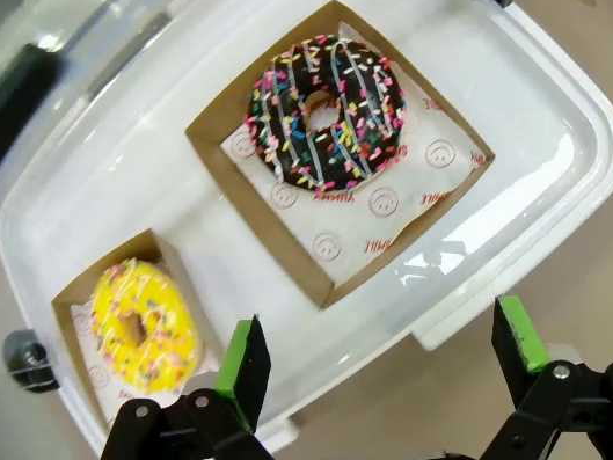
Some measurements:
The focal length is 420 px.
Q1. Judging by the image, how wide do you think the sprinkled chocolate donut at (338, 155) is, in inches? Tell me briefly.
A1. Something like 3.5 inches.

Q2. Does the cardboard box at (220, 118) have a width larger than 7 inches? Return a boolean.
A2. False

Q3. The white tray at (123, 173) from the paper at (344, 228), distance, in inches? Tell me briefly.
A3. Looks like 7.2 inches.

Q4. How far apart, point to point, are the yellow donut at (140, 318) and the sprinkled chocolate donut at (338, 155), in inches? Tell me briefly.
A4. roughly 6.8 inches

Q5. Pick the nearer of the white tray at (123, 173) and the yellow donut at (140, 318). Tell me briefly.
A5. Closer: the yellow donut

